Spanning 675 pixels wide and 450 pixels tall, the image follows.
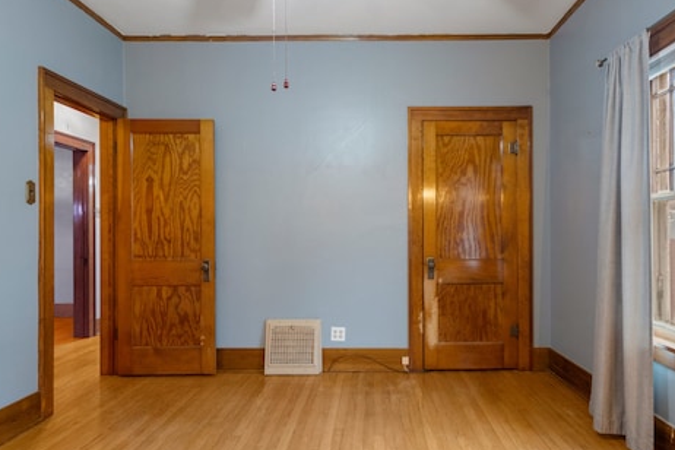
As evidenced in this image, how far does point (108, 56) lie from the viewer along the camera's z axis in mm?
3718

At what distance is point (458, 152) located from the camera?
3.63 meters

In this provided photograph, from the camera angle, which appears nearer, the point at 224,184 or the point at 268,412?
the point at 268,412

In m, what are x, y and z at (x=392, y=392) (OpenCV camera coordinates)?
(0.40, 1.20, 3.11)

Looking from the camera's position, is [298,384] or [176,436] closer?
[176,436]

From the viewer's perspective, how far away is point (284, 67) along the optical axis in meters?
3.79

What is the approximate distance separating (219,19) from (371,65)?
119 centimetres

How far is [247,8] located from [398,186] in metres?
1.69

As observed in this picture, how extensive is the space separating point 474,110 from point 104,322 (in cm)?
344

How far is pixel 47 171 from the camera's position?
296 cm

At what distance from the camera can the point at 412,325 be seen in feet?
11.7

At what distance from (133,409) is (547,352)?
10.2ft

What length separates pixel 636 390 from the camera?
6.79 feet

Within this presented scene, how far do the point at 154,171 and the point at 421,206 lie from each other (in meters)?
2.16

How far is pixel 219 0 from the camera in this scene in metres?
3.28

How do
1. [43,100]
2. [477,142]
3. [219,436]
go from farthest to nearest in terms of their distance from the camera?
[477,142]
[43,100]
[219,436]

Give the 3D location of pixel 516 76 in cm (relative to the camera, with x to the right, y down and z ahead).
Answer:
(148, -121, 365)

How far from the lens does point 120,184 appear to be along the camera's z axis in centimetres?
374

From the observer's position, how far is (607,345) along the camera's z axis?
91.2 inches

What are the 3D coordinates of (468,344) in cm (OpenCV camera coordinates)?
(108, 98, 354)

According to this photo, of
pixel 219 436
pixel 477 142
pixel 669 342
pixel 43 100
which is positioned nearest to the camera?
pixel 669 342

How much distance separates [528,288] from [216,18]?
319 cm

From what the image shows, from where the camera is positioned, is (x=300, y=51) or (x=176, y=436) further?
(x=300, y=51)
